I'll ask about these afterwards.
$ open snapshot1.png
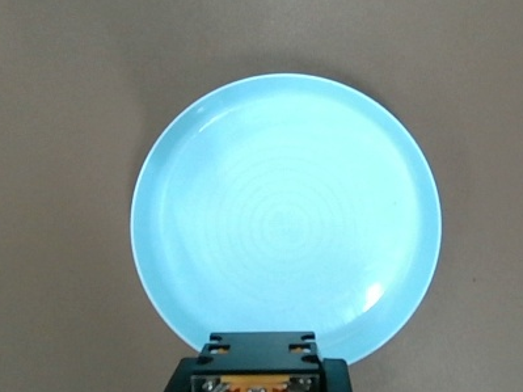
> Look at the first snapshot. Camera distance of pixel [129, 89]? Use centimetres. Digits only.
31.5
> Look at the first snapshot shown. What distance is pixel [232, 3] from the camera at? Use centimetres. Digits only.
30.5
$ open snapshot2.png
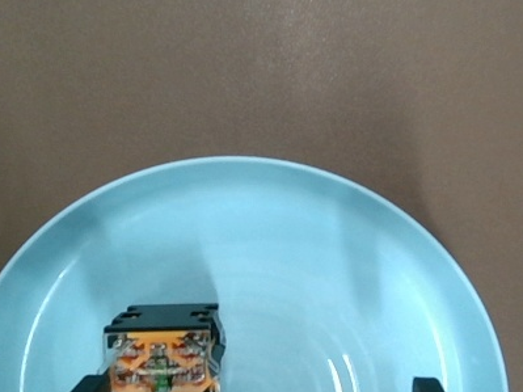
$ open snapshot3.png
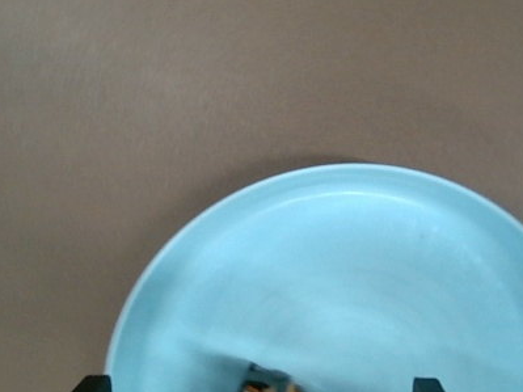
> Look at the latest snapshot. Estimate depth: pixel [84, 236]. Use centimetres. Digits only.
20.8
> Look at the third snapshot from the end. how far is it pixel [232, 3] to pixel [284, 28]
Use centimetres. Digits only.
3.3
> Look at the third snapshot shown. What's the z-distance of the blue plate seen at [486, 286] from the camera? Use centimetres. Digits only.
19.2
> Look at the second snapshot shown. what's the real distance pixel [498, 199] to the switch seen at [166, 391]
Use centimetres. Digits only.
13.2
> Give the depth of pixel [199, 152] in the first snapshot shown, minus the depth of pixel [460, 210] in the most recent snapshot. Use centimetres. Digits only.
12.8
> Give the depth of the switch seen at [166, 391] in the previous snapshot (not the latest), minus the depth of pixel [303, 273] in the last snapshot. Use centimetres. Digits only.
-4.2
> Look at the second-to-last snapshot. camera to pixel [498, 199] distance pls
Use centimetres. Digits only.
17.9
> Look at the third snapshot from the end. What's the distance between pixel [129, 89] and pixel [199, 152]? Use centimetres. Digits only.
5.7
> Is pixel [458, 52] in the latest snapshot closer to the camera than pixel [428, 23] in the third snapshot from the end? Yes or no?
yes
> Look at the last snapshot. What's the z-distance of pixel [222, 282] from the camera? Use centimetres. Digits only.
20.1
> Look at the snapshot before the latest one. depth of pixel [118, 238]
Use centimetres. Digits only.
17.8
